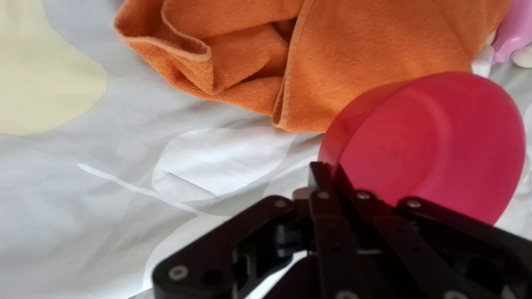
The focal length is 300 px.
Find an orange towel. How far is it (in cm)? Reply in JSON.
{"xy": [281, 57], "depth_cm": 30.3}
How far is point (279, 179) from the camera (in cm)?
36.6
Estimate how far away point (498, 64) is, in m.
0.413
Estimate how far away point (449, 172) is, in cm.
20.0
